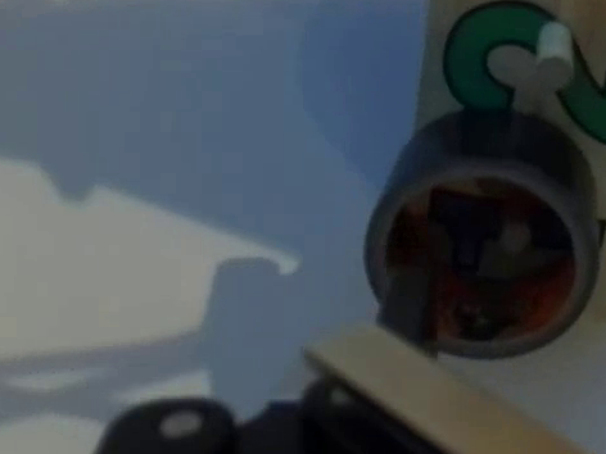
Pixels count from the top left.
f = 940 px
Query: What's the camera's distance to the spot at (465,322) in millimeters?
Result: 193 millimeters.
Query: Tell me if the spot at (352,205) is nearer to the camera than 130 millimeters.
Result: No.
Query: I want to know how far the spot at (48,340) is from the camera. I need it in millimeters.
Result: 267 millimeters.
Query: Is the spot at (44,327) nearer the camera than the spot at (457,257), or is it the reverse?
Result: The spot at (457,257).
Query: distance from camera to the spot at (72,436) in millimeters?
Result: 281 millimeters.
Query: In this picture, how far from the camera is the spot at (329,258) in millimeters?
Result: 233 millimeters.
